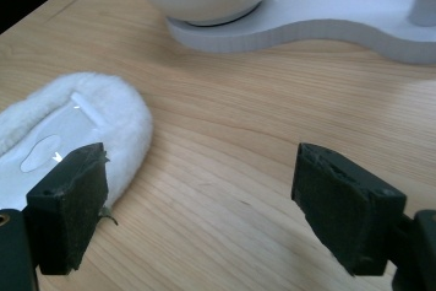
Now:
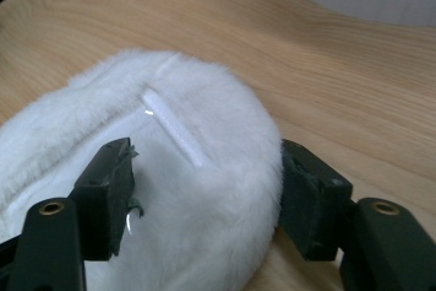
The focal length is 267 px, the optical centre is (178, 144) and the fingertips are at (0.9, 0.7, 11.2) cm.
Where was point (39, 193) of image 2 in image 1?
[6, 162]
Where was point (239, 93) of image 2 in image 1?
[124, 88]
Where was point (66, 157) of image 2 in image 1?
[24, 137]
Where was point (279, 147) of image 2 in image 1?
[144, 113]
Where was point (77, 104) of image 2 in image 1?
[30, 104]
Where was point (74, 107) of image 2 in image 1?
[28, 106]
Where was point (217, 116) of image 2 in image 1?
[112, 100]
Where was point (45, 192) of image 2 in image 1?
[9, 162]
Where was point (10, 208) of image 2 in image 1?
out of view
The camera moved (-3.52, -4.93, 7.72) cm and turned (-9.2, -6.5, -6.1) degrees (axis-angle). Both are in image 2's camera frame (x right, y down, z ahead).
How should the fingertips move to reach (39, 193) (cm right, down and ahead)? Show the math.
In image 1: (6, 162)
Lens distortion: small
Without the rotation = (6, 162) rotated by (9.2, 6.5, 6.1) degrees = (46, 103)
Parallax in y = 103 - 193 = -90 px
Pixels from centre = 103 - 144 = -41 px
Depth = (focal length · move down - pixels from centre · move ahead) / parallax = (267 · (-4.93) - (-41) · 7.72) / (-90) = (-1316.31 - (-316.52)) / (-90) = -999.79 / (-90) = 11.1 cm
Right of the camera = (x - centre x) · depth / focal length = (39 - 178) · 11.1 / 267 = -5.8 cm
Down from the camera = (y - centre y) · depth / focal length = (193 - 144) · 11.1 / 267 = 2.0 cm
Offset = (right, down, depth) - fingertips = (-5.8, 2.0, 11.1) - (0.9, 0.7, 11.2) = (-6.7, 1.3, -0.1) cm
Between the fingers? no
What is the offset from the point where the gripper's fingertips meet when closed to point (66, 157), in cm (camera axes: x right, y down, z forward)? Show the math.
In image 1: (24, 137)
Lens distortion: small
Without the rotation = (24, 137) rotated by (9.2, 6.5, 6.1) degrees = (63, 81)
Parallax in y = 81 - 157 = -76 px
Pixels from centre = 81 - 144 = -63 px
Depth = (focal length · move down - pixels from centre · move ahead) / parallax = (267 · (-4.93) - (-63) · 7.72) / (-76) = (-1316.31 - (-486.36)) / (-76) = -829.95 / (-76) = 10.9 cm
Right of the camera = (x - centre x) · depth / focal length = (66 - 178) · 10.9 / 267 = -4.6 cm
Down from the camera = (y - centre y) · depth / focal length = (157 - 144) · 10.9 / 267 = 0.5 cm
Offset = (right, down, depth) - fingertips = (-4.6, 0.5, 10.9) - (0.9, 0.7, 11.2) = (-5.5, -0.2, -0.3) cm
Between the fingers? no
